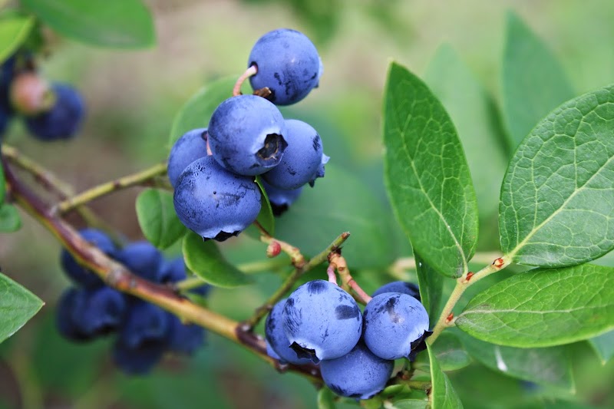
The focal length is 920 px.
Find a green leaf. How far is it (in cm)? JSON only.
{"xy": [428, 174], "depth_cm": 15.8}
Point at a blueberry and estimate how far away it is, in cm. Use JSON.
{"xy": [216, 199], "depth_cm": 15.4}
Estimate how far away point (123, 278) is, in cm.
19.1
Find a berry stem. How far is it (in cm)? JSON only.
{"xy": [112, 187], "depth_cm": 19.5}
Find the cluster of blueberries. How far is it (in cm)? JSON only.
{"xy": [251, 144], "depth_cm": 15.1}
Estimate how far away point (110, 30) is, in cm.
24.1
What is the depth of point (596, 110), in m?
0.156
